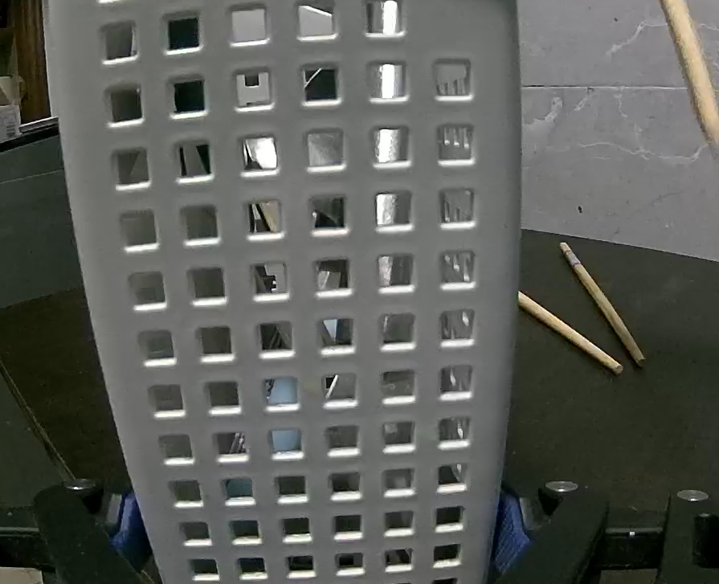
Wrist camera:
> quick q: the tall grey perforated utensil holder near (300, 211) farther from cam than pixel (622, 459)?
nope
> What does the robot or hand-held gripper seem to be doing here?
It seems to be holding or reaching for a container, with wooden sticks lying nearby.
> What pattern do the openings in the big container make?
A grid of square holes
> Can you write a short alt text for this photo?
A pale grey container with square holes stands close to the camera, with wooden sticks on a dark surface to its right.
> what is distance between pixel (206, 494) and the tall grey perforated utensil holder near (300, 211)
2.0 inches
